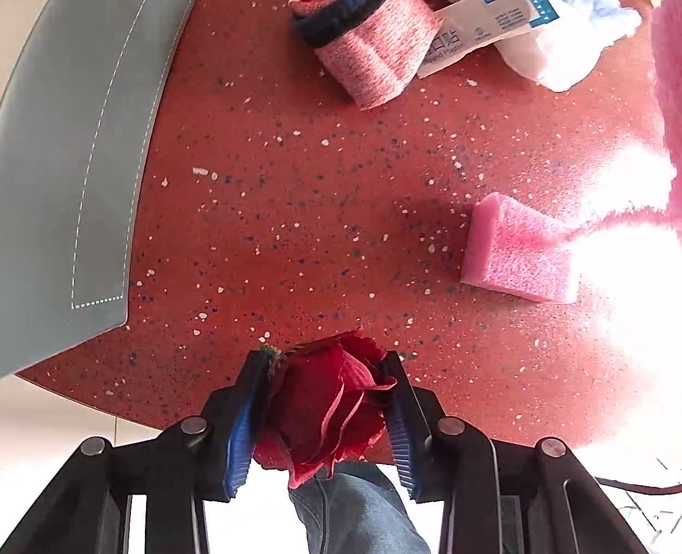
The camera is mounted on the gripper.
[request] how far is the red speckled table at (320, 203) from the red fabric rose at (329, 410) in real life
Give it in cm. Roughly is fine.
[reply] around 10 cm
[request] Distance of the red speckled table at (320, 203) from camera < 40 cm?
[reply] yes
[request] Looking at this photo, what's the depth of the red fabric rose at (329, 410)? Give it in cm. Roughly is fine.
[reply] around 9 cm
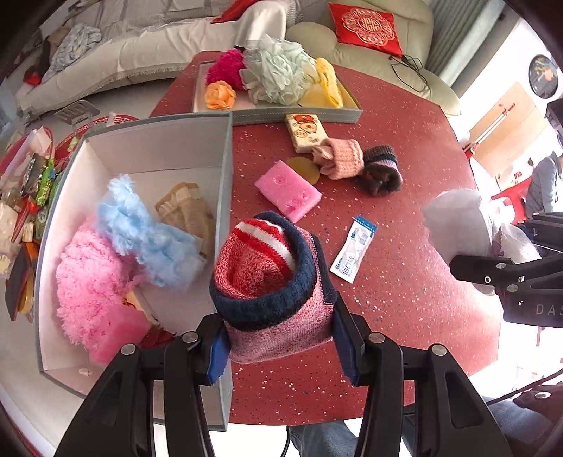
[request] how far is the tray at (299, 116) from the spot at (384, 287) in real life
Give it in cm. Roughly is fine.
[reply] around 29 cm
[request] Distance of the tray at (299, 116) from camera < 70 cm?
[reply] yes
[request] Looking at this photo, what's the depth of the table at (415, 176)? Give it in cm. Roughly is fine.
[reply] around 34 cm
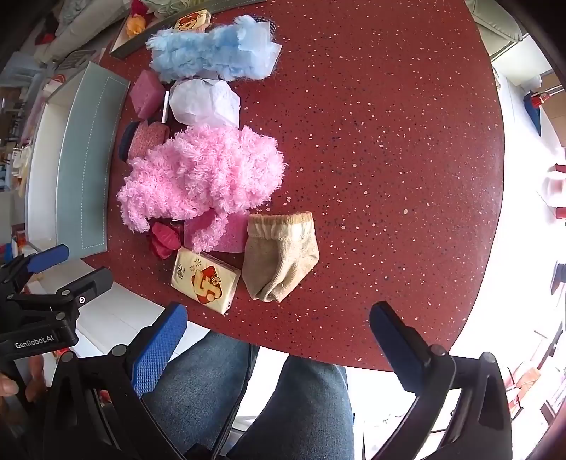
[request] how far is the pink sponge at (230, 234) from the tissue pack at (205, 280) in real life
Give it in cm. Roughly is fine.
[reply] around 5 cm
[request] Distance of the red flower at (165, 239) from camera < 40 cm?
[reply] yes
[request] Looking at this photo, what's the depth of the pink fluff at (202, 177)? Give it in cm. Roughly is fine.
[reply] around 14 cm
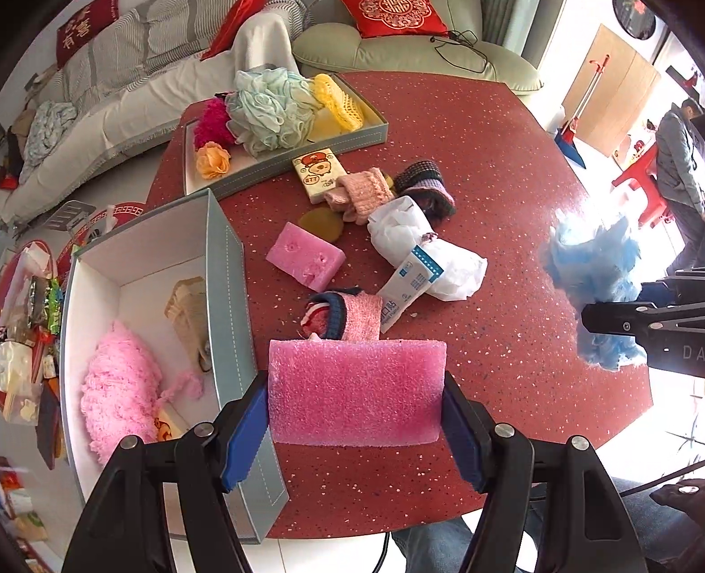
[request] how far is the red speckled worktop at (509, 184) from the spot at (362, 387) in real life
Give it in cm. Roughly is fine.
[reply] around 39 cm
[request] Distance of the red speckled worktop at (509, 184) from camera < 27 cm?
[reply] no
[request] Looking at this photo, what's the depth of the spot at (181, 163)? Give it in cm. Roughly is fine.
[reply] around 38 cm
